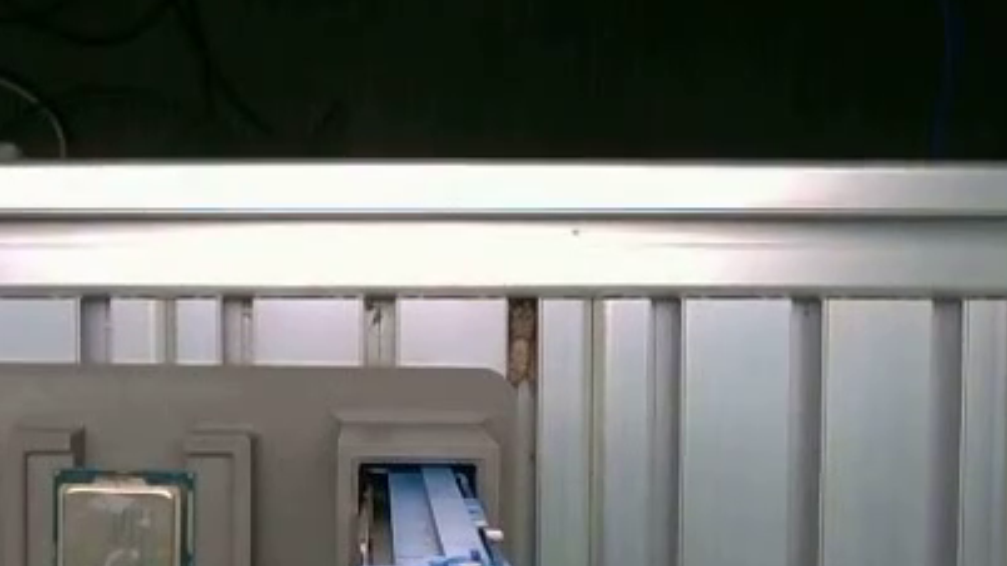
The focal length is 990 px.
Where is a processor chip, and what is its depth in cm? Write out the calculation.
Location: (123, 554)
Endpoints: (56, 539), (189, 539)
Span in the image = 189 - 56 = 133 px
Actual span ~ 3.5 cm
Depth = focal length * actual span / span in the image = 990 * 3.5 / 133 = 26.1 cm
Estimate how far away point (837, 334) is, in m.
0.278
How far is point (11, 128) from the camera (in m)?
1.113
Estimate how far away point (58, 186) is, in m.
0.277
